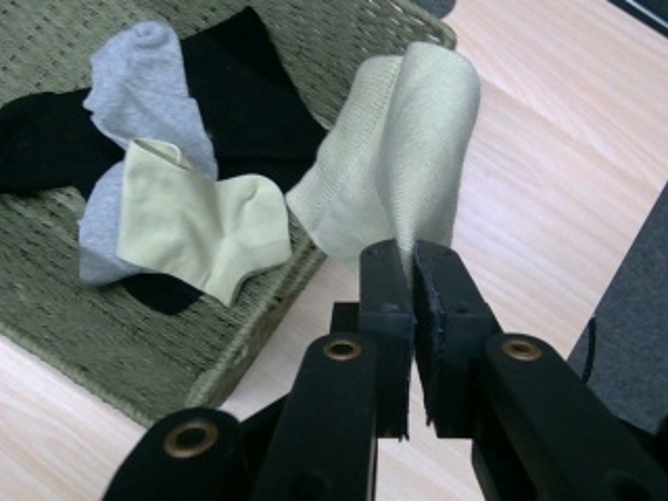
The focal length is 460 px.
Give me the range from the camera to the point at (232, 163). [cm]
34.5 centimetres, roughly.
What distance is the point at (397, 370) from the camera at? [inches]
The camera is 3.2 inches from the point at (397, 370).
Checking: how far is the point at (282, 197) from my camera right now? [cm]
It's about 33.8 centimetres away.
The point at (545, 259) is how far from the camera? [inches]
It's 13.5 inches away.
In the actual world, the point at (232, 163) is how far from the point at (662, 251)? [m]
Around 1.052 metres, point to point.
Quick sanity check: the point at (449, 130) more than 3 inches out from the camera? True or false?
true
